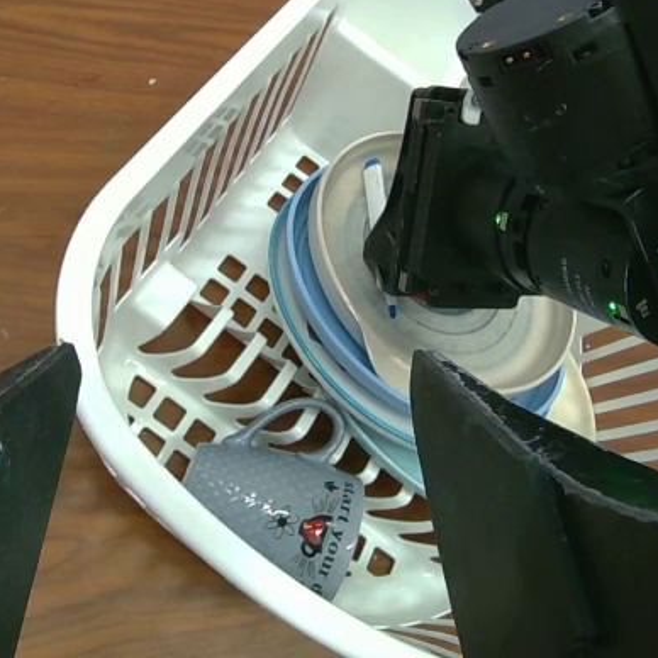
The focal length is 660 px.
Does the grey mug lie more than 14 cm away from the gripper's fingertips in a direct line?
A. Yes
B. No

A.

Tell me: right or left, which way does the basket at column 168, row 317 have to move to be centred across the width of the photo?
A. left
B. right

B.

With a forward move of 20 cm, do the fingertips end up beyond where they'd be level with the basket at column 168, row 317?
A. Yes
B. No

A.

